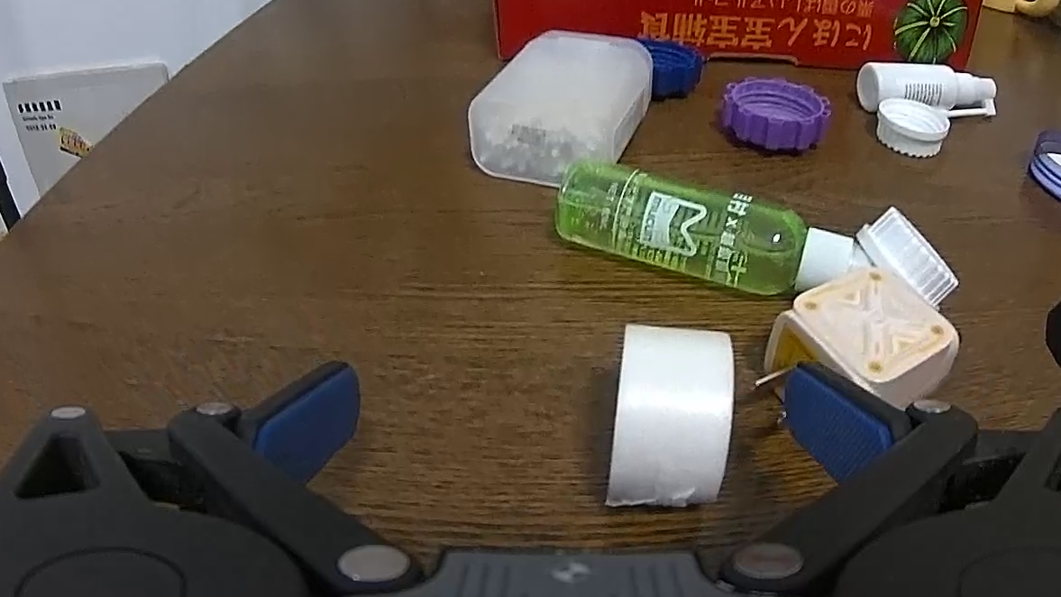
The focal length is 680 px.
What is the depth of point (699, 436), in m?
0.141
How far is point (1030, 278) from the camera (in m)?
0.238
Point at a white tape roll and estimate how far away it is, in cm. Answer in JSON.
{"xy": [673, 417], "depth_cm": 14.1}
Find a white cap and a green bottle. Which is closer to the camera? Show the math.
White cap: at (912, 133), depth ≈ 31.5 cm
Green bottle: at (682, 227), depth ≈ 22.7 cm
Comparison: 22.7 < 31.5
Answer: green bottle
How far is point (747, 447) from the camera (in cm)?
18.0
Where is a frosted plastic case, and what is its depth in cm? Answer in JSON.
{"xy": [561, 119], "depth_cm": 28.0}
